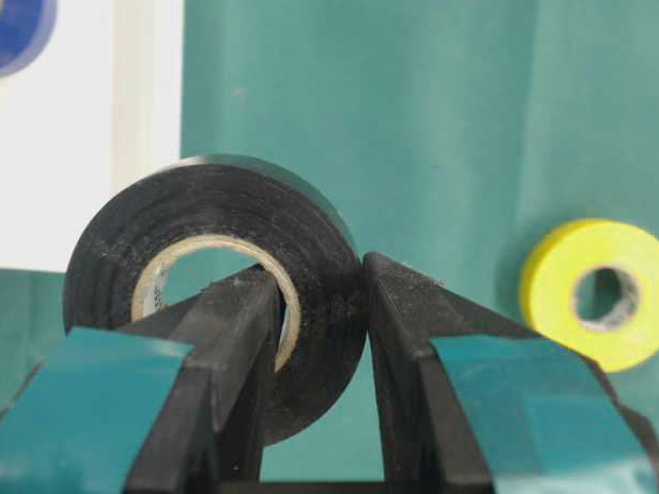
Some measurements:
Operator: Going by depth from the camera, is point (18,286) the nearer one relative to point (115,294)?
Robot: nope
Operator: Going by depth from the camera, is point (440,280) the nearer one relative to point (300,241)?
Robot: nope
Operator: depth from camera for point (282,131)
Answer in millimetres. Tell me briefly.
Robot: 338 mm, roughly.
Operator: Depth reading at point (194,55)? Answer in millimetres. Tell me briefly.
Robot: Close to 331 mm.
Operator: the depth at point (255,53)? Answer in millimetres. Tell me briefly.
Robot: About 332 mm from the camera.
